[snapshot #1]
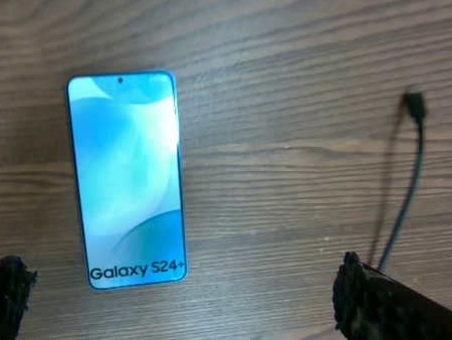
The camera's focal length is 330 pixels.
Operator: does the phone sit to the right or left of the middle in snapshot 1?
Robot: Left.
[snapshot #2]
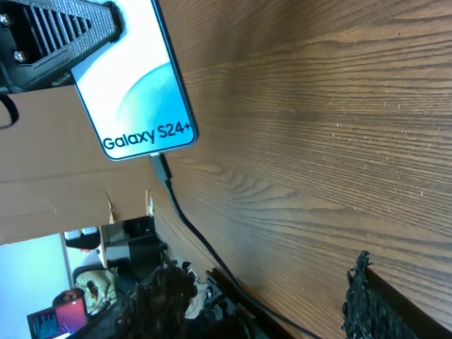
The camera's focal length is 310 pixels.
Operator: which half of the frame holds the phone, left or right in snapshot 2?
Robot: Left.
